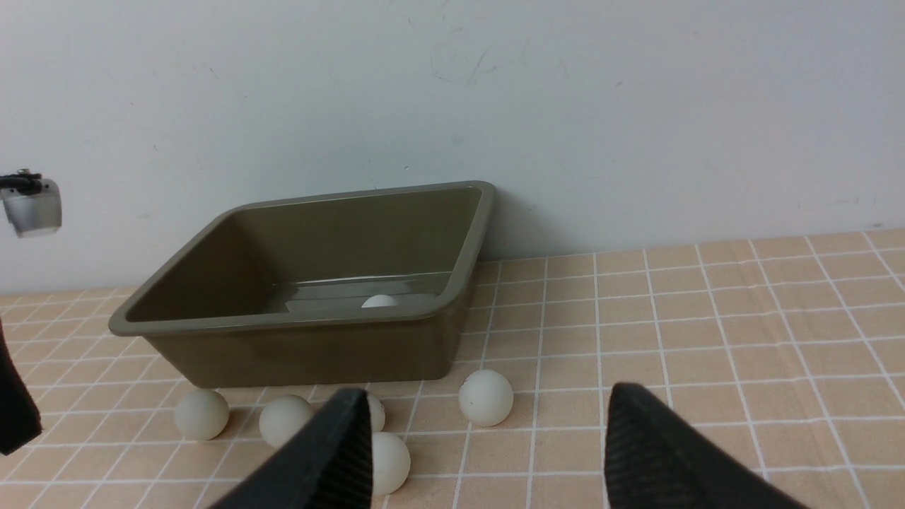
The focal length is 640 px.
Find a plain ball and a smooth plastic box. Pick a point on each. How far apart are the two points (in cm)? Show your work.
Plain ball: at (202, 408), depth ~ 50.5 cm
Smooth plastic box: at (302, 324), depth ~ 47.3 cm
Difference across the image ~ 11.0 cm
Depth difference = 50.5 - 47.3 = 3.2 cm
Distance = sqrt(difference across the image**2 + depth difference**2) = sqrt(11.0**2 + 3.2**2) = 11.5 cm
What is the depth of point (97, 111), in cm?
67.8
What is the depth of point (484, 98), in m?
0.593
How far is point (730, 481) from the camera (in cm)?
8.1
